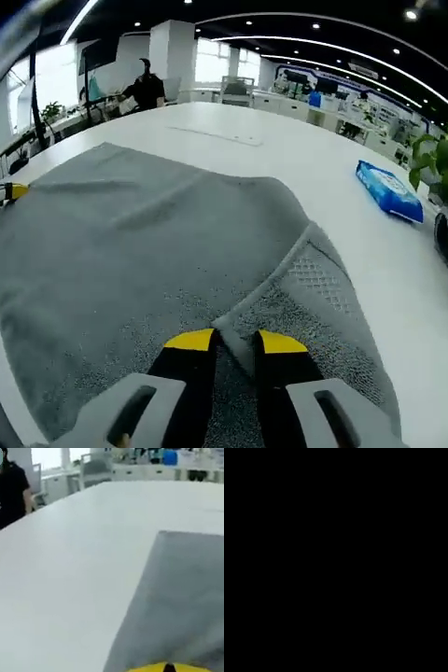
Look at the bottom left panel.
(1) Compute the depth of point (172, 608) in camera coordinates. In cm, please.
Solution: 16.7 cm
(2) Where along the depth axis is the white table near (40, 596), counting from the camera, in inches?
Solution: 8.4 in
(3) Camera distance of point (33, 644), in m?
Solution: 0.152 m
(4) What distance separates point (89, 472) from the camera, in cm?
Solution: 239.7 cm
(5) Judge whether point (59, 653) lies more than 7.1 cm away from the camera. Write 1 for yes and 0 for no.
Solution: 1
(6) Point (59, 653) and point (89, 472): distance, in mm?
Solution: 2537 mm
